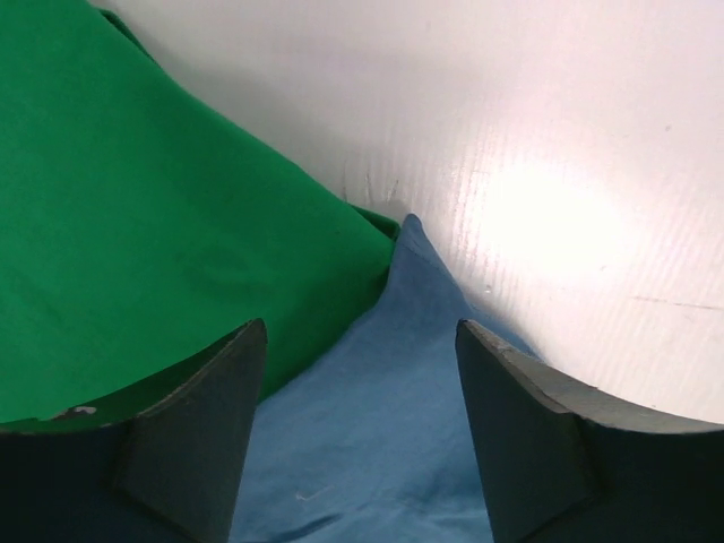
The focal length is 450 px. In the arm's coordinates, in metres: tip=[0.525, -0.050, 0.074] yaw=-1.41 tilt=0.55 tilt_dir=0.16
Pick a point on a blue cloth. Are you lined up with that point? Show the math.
Blue cloth: pixel (360, 457)
Where the gripper would land: (355, 293)
Offset right in the image ≈ 0.002 m
Offset up in the image ≈ -0.089 m
Image right, in the arm's axes = (cos(yaw), sin(yaw)) = (cos(-1.41), sin(-1.41)) = (0.160, -0.987)
Image up, in the arm's axes = (-sin(yaw), cos(yaw)) = (0.987, 0.160)
Move = offset right * image right + offset up * image up = 0.002 * (0.160, -0.987) + (-0.089) * (0.987, 0.160) = (-0.088, -0.016) m
Target = tip + move = (0.525, -0.050) + (-0.088, -0.016) = (0.437, -0.066) m
Distance to move = sqrt((-0.088)^2 + (-0.016)^2) = 0.089 m
Lined up (within 0.02 m)? 0.089 >= 0.02, so no
